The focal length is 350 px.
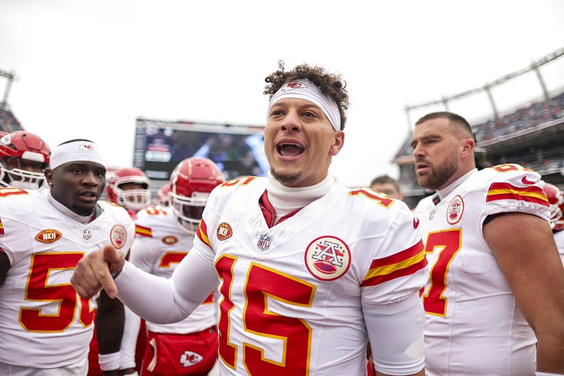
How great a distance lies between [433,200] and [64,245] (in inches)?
108

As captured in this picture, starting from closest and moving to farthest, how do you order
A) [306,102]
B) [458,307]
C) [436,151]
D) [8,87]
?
1. [306,102]
2. [458,307]
3. [436,151]
4. [8,87]

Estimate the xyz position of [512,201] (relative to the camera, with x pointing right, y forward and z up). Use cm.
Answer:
(125, 189, -8)

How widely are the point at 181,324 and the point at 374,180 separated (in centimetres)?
439

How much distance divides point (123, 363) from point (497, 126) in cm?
2554

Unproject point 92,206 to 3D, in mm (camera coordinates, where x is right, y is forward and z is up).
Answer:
(-1470, 2703, -143)

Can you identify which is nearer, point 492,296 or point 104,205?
point 492,296

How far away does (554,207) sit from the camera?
378 cm

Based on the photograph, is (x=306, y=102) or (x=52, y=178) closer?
(x=306, y=102)

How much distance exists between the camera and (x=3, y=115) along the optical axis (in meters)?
18.2

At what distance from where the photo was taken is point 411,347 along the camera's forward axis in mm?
1406

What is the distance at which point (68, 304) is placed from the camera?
245 centimetres

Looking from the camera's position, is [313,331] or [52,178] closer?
[313,331]

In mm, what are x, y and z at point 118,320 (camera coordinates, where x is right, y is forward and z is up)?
(-1399, 2982, -1140)

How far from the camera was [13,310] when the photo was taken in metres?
2.30

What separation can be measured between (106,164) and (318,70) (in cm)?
207

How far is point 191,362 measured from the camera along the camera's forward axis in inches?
115

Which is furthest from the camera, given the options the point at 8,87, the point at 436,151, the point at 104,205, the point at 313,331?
the point at 8,87

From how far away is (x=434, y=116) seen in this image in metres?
2.77

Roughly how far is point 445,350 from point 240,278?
4.57 ft

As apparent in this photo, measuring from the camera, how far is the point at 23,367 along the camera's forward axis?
2.27 m

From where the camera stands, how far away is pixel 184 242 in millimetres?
3203

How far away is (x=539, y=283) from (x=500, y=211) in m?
0.39
